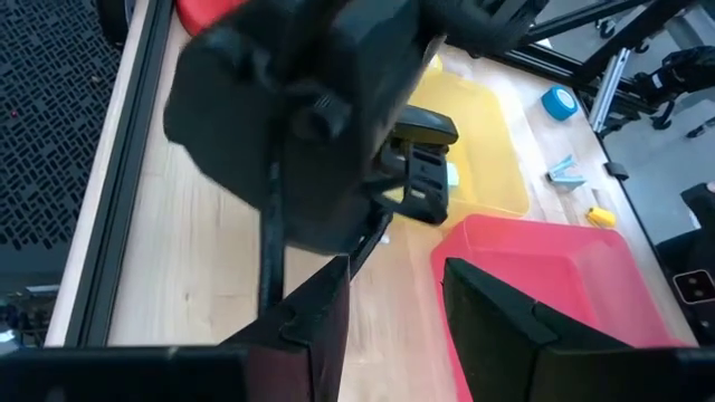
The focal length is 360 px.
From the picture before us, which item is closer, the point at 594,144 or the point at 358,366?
the point at 358,366

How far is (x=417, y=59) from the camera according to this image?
0.11 meters

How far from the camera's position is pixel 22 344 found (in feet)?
2.04

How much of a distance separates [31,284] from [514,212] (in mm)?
629

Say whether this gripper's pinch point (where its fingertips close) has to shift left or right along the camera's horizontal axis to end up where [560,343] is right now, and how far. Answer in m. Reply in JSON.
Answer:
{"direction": "right", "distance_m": 0.023}

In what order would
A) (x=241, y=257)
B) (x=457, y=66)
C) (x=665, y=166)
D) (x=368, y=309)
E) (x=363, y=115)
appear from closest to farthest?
(x=363, y=115) → (x=241, y=257) → (x=368, y=309) → (x=457, y=66) → (x=665, y=166)

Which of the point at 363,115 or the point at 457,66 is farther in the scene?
the point at 457,66

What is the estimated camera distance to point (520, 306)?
7.3cm

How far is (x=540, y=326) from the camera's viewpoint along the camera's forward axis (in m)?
0.06

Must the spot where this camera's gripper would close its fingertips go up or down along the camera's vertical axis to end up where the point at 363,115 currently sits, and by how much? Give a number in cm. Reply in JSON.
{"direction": "up", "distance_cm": 4.0}

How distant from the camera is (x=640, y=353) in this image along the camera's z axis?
3.9 cm

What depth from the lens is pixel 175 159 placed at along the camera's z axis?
30.8 cm

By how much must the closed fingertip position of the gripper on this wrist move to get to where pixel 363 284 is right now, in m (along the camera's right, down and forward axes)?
(-0.007, 0.054, 0.226)

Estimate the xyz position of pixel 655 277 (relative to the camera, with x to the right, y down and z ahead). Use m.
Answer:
(0.454, 0.112, 0.551)

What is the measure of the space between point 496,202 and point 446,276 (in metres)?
0.35

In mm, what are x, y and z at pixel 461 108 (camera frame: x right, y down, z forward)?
(140, -133, 498)

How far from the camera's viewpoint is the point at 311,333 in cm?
6.3

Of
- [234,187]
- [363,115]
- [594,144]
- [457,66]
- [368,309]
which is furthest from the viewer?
[594,144]

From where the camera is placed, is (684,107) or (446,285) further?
(684,107)

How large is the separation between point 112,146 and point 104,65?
0.47 meters

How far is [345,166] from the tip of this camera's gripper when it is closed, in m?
0.04

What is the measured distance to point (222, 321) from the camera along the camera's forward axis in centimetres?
27.0

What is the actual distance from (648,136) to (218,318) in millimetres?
3512

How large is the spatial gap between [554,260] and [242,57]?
48.6 cm

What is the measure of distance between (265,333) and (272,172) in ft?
0.19

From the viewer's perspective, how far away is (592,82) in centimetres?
72.4

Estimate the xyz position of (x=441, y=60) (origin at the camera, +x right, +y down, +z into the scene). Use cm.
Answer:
(12.7, -22.4, 56.1)
